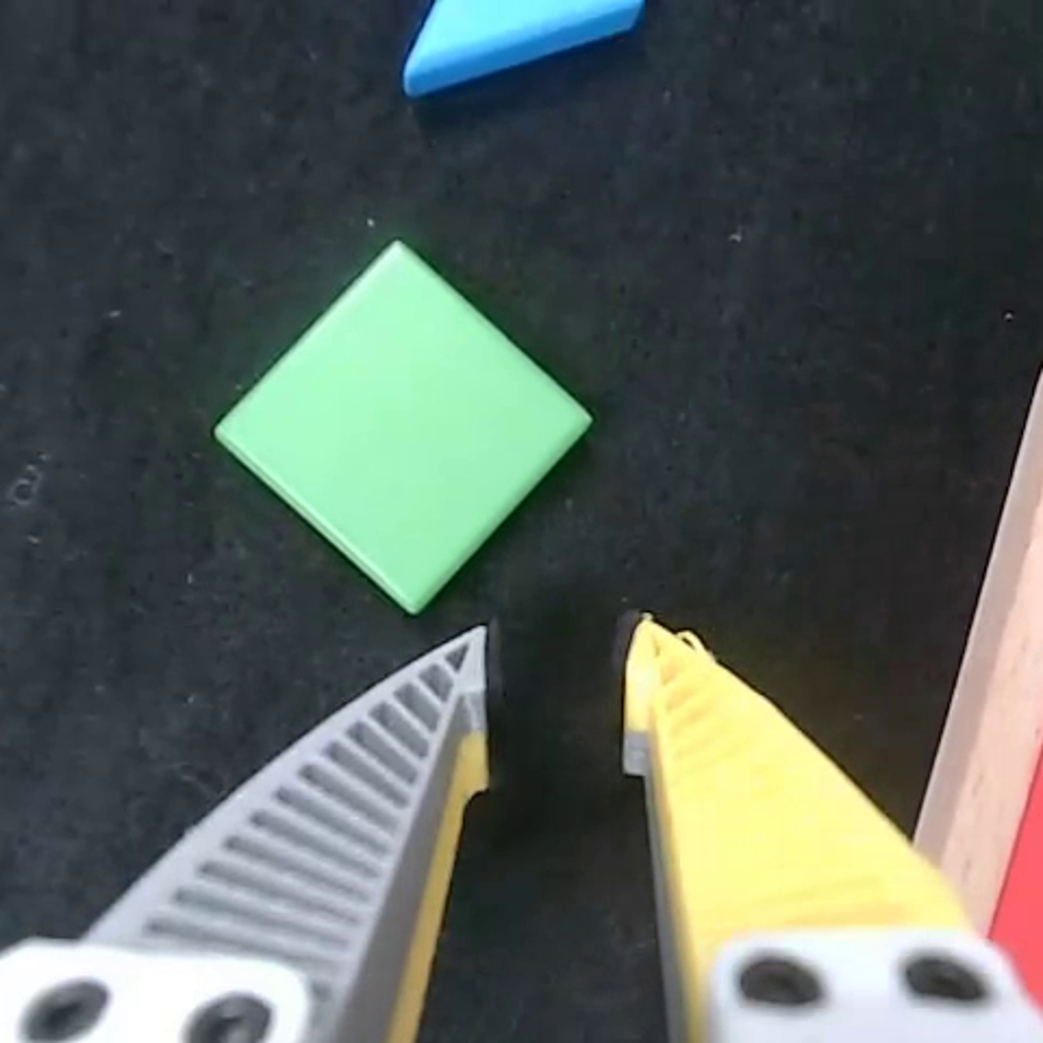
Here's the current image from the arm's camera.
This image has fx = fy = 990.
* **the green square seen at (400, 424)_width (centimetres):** 3.4
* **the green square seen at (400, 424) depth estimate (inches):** 5.0
